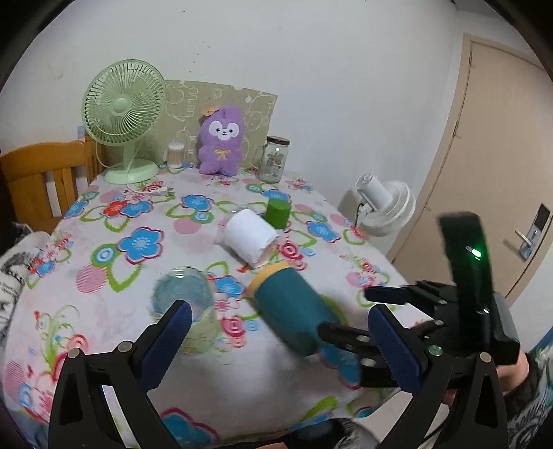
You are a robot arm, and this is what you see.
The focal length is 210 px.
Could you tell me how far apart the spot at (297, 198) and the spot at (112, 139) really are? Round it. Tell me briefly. Around 21 inches, point to point.
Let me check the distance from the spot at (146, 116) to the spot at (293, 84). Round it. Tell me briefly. Looks like 20 inches.
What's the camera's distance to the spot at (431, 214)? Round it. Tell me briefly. The spot at (431, 214) sits about 42 inches away.
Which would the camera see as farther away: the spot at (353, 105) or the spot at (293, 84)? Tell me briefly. It would be the spot at (353, 105).
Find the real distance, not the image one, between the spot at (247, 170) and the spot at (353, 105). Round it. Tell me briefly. Roughly 21 inches.
